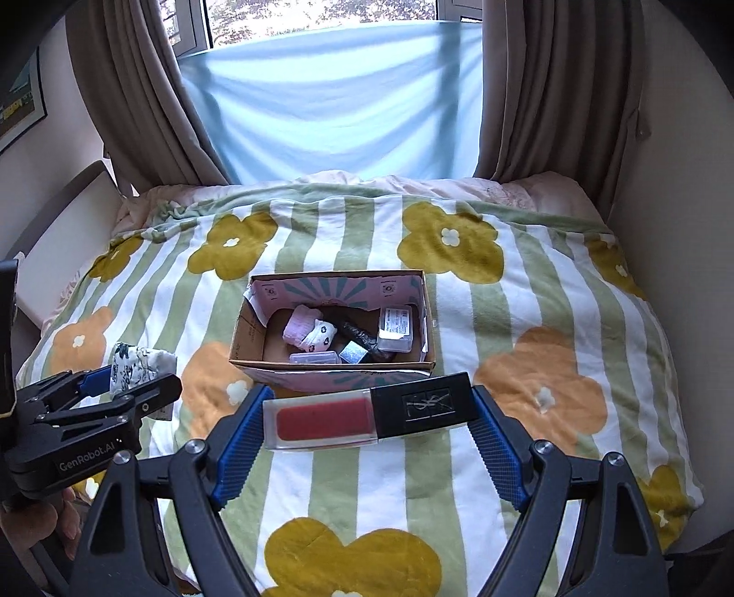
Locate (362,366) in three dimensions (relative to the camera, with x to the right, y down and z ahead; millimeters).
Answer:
(-7, 70, 375)

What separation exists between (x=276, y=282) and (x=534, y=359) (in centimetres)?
49.4

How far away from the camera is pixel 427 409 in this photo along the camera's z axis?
94 millimetres

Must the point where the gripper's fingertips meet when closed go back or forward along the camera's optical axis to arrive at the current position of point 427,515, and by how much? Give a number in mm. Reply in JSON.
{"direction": "forward", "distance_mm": 191}

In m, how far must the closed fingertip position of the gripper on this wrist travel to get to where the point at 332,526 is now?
0.33

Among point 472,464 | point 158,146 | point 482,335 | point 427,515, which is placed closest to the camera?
point 427,515

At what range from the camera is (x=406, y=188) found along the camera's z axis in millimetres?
738

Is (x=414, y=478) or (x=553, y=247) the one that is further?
(x=553, y=247)

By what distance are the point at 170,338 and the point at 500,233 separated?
0.80 m

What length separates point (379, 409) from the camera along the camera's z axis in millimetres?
95

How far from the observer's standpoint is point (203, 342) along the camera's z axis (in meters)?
0.52

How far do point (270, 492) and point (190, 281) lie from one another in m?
0.52

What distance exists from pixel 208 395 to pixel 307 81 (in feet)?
3.29

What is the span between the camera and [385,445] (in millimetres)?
404

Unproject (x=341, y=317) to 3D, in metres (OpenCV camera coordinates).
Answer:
(-0.048, 0.006, 0.520)

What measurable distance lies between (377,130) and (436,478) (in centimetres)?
105.7

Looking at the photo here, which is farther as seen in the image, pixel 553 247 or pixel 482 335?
pixel 553 247

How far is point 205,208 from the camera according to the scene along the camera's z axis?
79.5cm

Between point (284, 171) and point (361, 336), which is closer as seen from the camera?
point (361, 336)

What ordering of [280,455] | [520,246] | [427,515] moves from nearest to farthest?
[427,515] < [280,455] < [520,246]

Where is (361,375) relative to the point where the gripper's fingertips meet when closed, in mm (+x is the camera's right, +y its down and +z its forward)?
(-10, 50, 262)

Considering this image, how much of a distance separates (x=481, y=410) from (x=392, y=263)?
50.0 centimetres

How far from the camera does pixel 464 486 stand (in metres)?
0.35

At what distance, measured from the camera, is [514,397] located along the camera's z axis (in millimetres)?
426

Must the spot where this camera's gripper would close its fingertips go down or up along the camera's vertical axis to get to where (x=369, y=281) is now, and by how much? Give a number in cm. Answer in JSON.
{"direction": "up", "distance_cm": 9.2}

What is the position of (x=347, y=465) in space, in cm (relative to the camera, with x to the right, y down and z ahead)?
(-3.0, 23.2, 38.7)

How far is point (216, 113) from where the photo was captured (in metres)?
0.77
